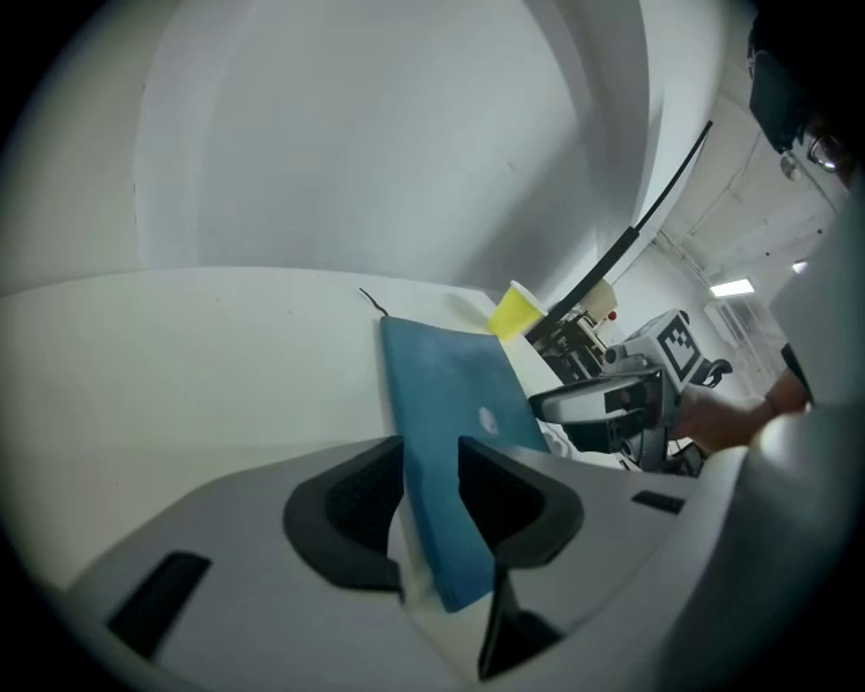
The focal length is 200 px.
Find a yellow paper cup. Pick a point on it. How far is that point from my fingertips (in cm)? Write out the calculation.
Where the fingertips would meet: pixel (445, 436), depth ≈ 11.0 cm
Yellow paper cup: pixel (518, 311), depth ≈ 28.3 cm
Ahead = object depth - fingertip depth = 28.3 - 11.0 = 17.3 cm
Right of the fingertips ≈ 11.9 cm
Down from the fingertips ≈ -9.9 cm
Distance = sqrt(ahead^2 + right^2 + down^2) = sqrt(17.3^2 + 11.9^2 + (-9.9)^2) = 23.2 cm
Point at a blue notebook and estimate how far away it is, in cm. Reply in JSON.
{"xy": [454, 385], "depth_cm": 17.4}
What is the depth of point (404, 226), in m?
0.42
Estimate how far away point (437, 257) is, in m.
0.55
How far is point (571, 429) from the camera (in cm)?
19.6
